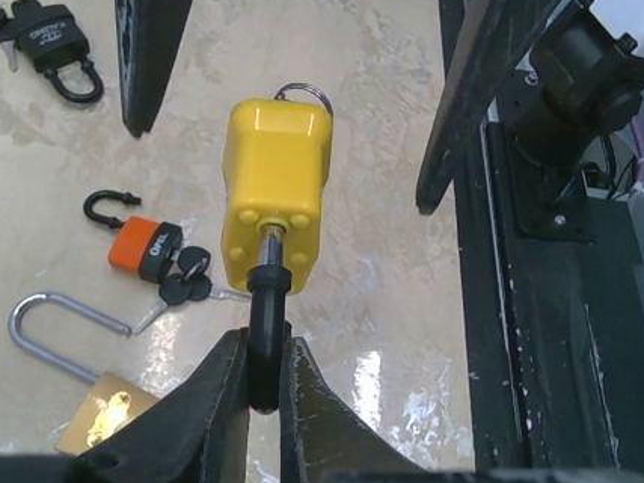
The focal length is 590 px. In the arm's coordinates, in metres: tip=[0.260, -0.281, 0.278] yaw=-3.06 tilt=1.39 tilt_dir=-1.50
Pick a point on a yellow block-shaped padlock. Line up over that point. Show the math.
Yellow block-shaped padlock: pixel (276, 195)
Going straight down, the gripper lands at: (265, 347)
Gap right in the picture ≈ 0.000 m
Gap up in the picture ≈ 0.029 m
Picture right, in the arm's axes = (cos(yaw), sin(yaw)) = (cos(-3.06), sin(-3.06)) = (-0.997, -0.082)
Picture up, in the arm's axes = (-sin(yaw), cos(yaw)) = (0.082, -0.997)
Move = gap right × picture right + gap up × picture up = 0.000 × (-0.997, -0.082) + 0.029 × (0.082, -0.997) = (0.002, -0.029) m
Goal = tip + move = (0.260, -0.281) + (0.002, -0.029) = (0.262, -0.310) m
Length of the move = √(0.002² + (-0.029)²) = 0.029 m
Lined up before the move (within 0.02 m)? 0.029 ≥ 0.02, so no
